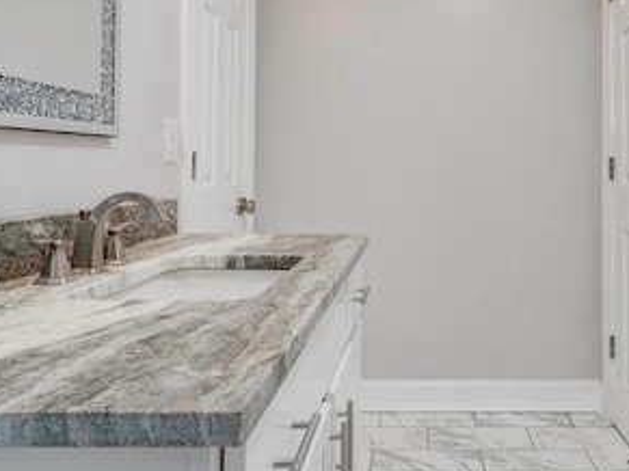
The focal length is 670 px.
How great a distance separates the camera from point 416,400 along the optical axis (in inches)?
116

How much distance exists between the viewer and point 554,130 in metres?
2.72

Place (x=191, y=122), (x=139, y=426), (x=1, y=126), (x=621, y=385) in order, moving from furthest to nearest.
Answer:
1. (x=621, y=385)
2. (x=191, y=122)
3. (x=1, y=126)
4. (x=139, y=426)

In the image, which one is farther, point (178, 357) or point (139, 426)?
point (178, 357)

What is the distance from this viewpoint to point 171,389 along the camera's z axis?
0.60 m

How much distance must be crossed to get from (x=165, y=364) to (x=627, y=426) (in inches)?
90.5

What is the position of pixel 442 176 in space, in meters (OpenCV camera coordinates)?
(0.56, -0.26, 2.83)

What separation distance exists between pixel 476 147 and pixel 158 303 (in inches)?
82.2

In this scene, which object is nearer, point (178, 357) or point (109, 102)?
point (178, 357)

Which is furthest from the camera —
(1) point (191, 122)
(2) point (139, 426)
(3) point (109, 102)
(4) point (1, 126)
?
(1) point (191, 122)

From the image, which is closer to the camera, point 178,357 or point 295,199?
point 178,357

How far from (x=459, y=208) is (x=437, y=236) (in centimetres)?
15

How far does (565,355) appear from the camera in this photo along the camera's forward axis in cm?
282

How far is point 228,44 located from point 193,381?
2046 mm

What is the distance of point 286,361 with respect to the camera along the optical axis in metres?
0.69

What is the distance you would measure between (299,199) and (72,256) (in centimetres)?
170

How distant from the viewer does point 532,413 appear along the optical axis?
2.82 m

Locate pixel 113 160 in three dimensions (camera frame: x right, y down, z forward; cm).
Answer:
(-44, -18, 162)

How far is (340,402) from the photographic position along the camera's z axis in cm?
134

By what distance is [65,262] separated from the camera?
121cm

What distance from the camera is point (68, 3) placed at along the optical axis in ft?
4.44

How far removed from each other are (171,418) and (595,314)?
2.59 m

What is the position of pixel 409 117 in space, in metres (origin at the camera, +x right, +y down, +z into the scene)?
(0.42, -0.51, 2.83)
